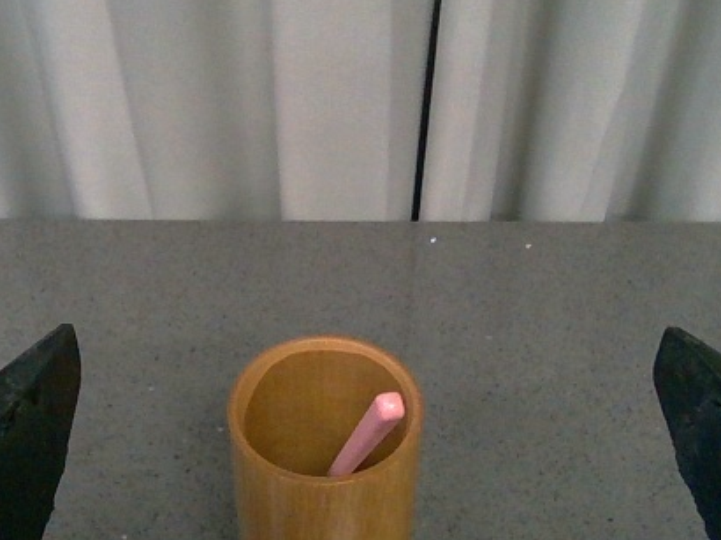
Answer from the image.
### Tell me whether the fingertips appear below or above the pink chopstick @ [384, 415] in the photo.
Above.

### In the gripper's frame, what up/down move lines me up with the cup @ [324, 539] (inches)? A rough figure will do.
7 in down.

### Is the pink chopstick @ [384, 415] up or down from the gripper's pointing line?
Down.

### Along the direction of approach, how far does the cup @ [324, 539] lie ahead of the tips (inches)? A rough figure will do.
3 in.

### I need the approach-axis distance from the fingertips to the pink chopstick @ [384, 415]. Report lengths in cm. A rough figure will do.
6 cm.

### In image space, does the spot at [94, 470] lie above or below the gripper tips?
Below.

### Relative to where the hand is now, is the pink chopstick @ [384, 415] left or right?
Right.

